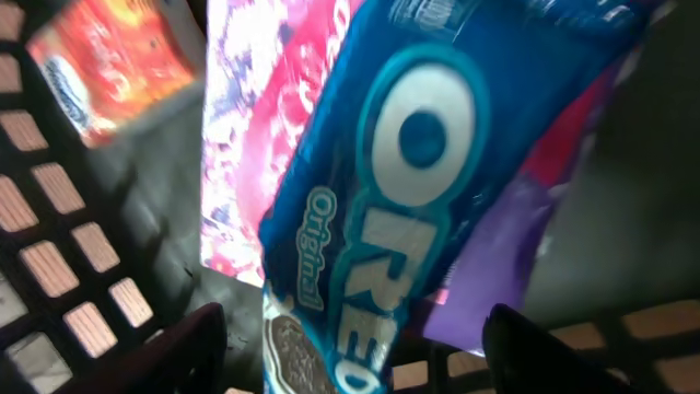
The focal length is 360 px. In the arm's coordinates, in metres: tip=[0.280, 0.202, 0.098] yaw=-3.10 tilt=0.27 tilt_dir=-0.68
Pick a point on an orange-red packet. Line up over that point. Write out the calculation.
Orange-red packet: pixel (115, 66)
Where the gripper would land: (384, 224)
Offset right in the image ≈ -0.112 m
Offset up in the image ≈ 0.070 m
Image right, in the arm's axes = (cos(yaw), sin(yaw)) = (cos(-3.10), sin(-3.10)) = (-0.999, -0.042)
Image up, in the arm's axes = (-sin(yaw), cos(yaw)) = (0.042, -0.999)
Move = offset right * image right + offset up * image up = -0.112 * (-0.999, -0.042) + 0.070 * (0.042, -0.999) = (0.115, -0.065) m
New position = tip + move = (0.280, 0.202) + (0.115, -0.065) = (0.395, 0.137) m
Distance to move = sqrt(0.115^2 + (-0.065)^2) = 0.132 m
Lined up to begin with (within 0.02 m)? 0.132 >= 0.02, so no
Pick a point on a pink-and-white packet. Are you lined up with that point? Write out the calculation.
Pink-and-white packet: pixel (263, 130)
Where the gripper would land: (384, 224)
Offset right in the image ≈ -0.034 m
Offset up in the image ≈ 0.047 m
Image right, in the arm's axes = (cos(yaw), sin(yaw)) = (cos(-3.10), sin(-3.10)) = (-0.999, -0.042)
Image up, in the arm's axes = (-sin(yaw), cos(yaw)) = (0.042, -0.999)
Move = offset right * image right + offset up * image up = -0.034 * (-0.999, -0.042) + 0.047 * (0.042, -0.999) = (0.036, -0.046) m
New position = tip + move = (0.280, 0.202) + (0.036, -0.046) = (0.316, 0.156) m
Distance to move = sqrt(0.036^2 + (-0.046)^2) = 0.058 m
Lined up (within 0.02 m)? 0.058 >= 0.02, so no
